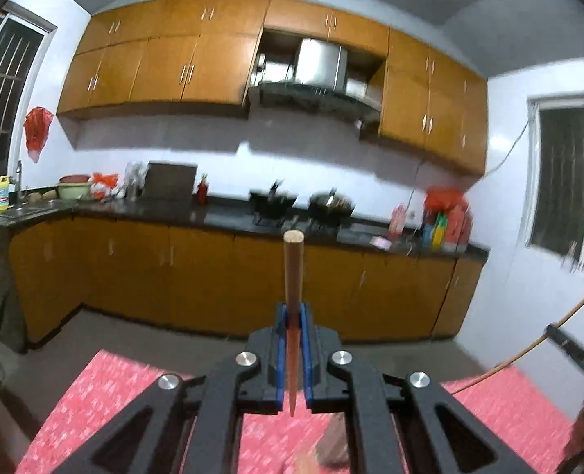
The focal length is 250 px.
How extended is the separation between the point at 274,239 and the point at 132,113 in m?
1.540

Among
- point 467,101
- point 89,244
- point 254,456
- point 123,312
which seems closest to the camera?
point 254,456

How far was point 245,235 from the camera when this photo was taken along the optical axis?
1341 mm

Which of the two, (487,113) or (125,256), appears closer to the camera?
(125,256)

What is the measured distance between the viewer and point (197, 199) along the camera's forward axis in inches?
69.33

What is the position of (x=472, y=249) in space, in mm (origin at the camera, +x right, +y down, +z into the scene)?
(1558, 93, 1769)

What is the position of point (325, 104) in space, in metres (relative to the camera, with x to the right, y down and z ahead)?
(0.222, -0.889, 1.517)

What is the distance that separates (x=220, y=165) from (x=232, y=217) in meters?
0.525

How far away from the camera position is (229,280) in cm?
138.2

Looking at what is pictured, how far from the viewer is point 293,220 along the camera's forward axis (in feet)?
5.159

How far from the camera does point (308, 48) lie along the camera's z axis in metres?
1.381

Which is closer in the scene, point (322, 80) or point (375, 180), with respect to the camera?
point (322, 80)

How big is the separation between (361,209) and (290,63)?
1324 millimetres

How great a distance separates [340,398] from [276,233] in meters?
1.310

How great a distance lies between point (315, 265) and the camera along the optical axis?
4.682 feet

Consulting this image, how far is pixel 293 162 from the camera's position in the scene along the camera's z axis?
184.3cm

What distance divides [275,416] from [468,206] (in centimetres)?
231.1

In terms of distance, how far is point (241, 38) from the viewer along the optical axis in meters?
1.254

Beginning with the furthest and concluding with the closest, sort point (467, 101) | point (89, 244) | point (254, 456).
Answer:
1. point (467, 101)
2. point (89, 244)
3. point (254, 456)

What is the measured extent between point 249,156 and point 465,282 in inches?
76.36

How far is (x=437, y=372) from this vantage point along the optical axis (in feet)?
4.448

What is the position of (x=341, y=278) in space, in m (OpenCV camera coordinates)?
(0.294, 0.243, 1.466)

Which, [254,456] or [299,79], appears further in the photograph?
[299,79]
